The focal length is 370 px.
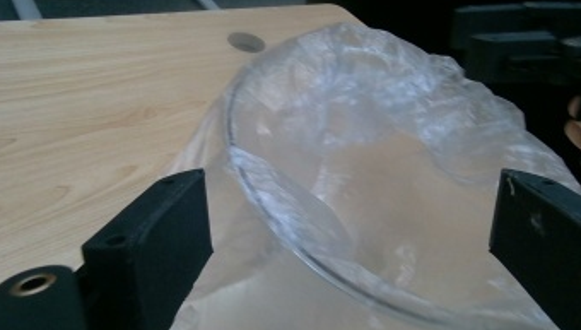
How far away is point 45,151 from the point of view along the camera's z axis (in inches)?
12.08

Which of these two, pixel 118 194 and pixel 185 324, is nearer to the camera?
pixel 185 324

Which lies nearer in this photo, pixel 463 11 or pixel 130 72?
pixel 463 11

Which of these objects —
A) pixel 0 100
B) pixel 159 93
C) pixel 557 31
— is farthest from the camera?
pixel 159 93

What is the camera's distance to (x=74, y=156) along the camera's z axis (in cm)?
31.0

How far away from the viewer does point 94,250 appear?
66 millimetres

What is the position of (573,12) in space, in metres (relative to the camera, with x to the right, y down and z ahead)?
(0.166, -0.089, 0.206)

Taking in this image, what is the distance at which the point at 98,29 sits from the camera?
0.436 meters

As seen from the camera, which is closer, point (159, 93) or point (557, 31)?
point (557, 31)

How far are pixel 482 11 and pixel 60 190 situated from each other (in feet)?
1.037

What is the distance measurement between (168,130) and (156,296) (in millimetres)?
300

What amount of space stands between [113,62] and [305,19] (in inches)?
12.23

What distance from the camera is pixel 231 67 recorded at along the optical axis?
45.2cm

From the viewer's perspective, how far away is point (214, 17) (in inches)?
20.68

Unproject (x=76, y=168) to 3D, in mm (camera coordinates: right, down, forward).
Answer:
(-168, 3, 303)

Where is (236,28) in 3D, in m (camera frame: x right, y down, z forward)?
(-0.073, -0.189, 0.522)

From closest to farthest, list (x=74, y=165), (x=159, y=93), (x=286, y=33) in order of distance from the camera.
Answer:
(x=74, y=165) < (x=159, y=93) < (x=286, y=33)

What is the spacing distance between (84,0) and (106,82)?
5.235ft

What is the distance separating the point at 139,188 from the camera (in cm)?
30.3

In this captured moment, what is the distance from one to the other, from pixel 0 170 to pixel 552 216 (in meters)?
0.342

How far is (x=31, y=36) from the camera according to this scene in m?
0.399

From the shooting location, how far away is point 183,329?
23.0 centimetres

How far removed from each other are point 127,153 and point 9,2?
5.376 ft
